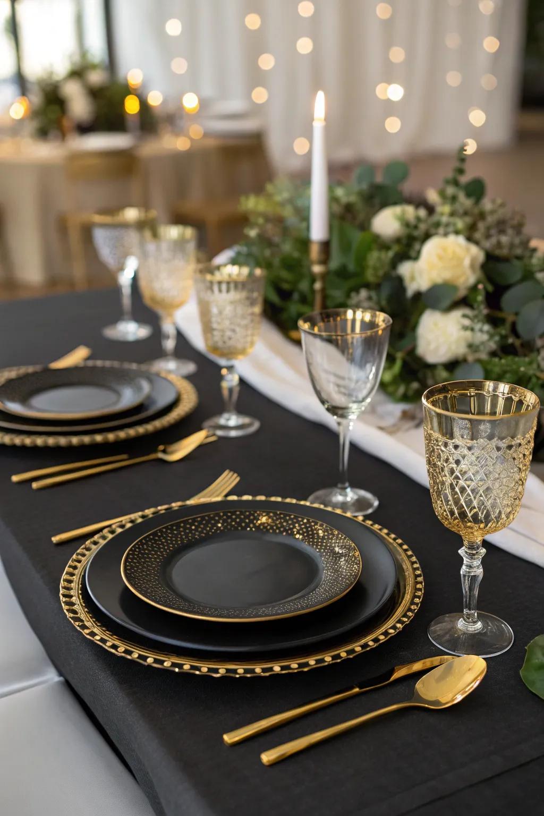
### Please report the distance between the lens and the gold knife at <333, 698>. I need it in mm. Just the number.
1068

### So how far away from us is the black dinner plate at <252, 631> in this picture? I need it in mm. Just the number.
1117

### How far away does the gold spoon at <424, 697> sit from the point where this was shot? I need it in mm. Just the number.
1072

### What is the depth separation between the gold beaded charger plate at <241, 663> and the spot at <185, 541>, the farther of the two? I need it in mm. Just the number.
167

### Give me the range from the camera to the gold patterned glass at <476, 490>. I need it in mm. Just the number.
1121

### Let me know the depth of the spot at <116, 629>. I need it in mm. Just the number.
1139

### Could you estimate how far the spot at <127, 688> is from the camera? I need it in mm. Just the number.
1098

